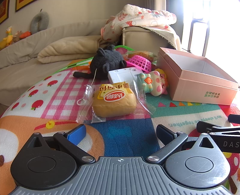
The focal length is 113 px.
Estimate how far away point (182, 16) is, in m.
0.728
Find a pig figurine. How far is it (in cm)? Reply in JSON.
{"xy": [155, 82], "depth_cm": 20.2}
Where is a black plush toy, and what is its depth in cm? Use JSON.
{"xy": [107, 62], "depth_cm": 23.3}
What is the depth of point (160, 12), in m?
0.413
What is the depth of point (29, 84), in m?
0.466
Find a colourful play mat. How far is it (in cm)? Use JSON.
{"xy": [60, 93], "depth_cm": 22.3}
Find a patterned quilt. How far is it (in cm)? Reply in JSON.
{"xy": [139, 18], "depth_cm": 41.7}
